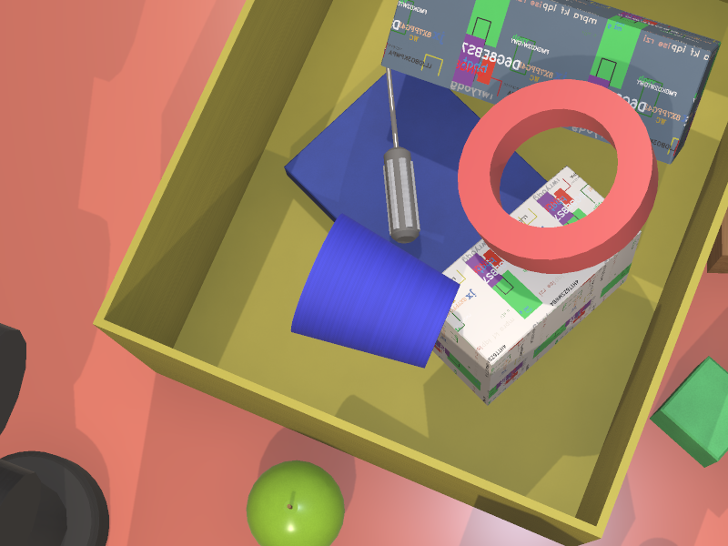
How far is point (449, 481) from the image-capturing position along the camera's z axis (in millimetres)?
759

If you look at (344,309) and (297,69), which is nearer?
(344,309)

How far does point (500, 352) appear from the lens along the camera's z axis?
0.77m

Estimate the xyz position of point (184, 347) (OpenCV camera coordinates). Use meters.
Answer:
(-0.122, 0.050, 0.905)

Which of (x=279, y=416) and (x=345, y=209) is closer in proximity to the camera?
(x=279, y=416)

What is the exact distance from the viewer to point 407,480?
0.88m

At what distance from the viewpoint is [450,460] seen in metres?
0.88

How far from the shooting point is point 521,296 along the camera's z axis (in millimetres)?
788

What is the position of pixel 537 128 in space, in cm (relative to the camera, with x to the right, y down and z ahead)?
(10.6, -8.8, 81.1)

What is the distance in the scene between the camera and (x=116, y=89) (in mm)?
955

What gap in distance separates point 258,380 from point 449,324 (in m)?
0.17

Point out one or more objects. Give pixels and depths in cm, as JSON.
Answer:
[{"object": "box", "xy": [556, 49], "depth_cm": 82.1}, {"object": "screwdriver", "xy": [399, 184], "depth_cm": 87.9}]

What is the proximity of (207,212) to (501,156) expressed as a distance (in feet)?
0.64

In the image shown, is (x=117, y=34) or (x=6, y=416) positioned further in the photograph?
(x=117, y=34)

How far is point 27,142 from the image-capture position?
94.9 cm

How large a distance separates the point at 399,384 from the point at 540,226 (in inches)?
6.22

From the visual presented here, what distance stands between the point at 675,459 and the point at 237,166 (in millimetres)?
347

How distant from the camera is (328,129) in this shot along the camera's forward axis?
2.997 feet
